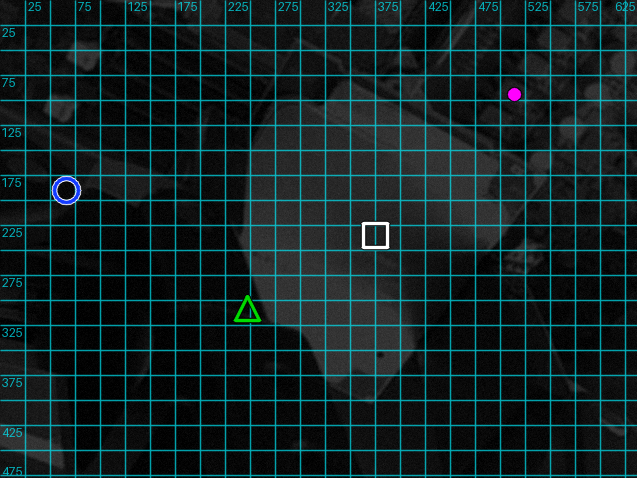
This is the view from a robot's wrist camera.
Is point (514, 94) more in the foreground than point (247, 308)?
no
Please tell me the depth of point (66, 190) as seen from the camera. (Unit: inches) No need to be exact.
4
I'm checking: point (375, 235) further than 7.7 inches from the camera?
no
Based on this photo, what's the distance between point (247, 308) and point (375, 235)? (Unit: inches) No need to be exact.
2
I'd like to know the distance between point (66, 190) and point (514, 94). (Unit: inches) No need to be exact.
9
